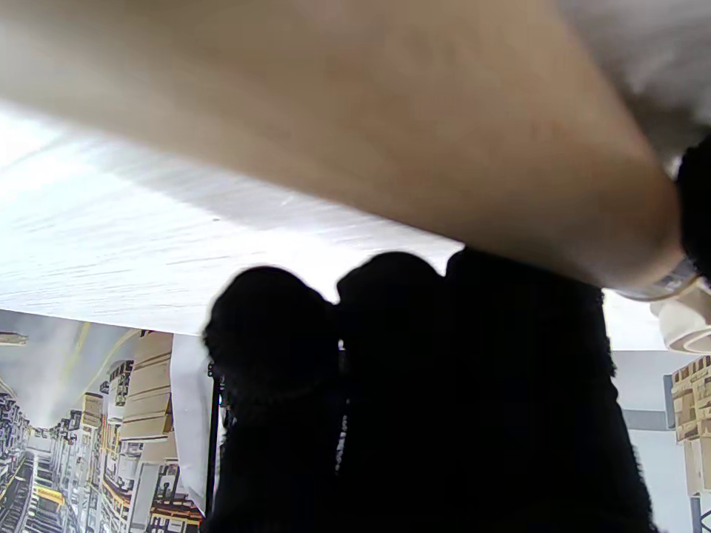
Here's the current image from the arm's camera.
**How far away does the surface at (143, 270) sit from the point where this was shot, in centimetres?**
19

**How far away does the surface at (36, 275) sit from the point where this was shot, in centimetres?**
21

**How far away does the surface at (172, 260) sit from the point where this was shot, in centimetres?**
17

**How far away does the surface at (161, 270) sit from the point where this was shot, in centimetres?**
19

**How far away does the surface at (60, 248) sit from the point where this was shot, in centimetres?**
16

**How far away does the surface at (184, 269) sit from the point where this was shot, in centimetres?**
19

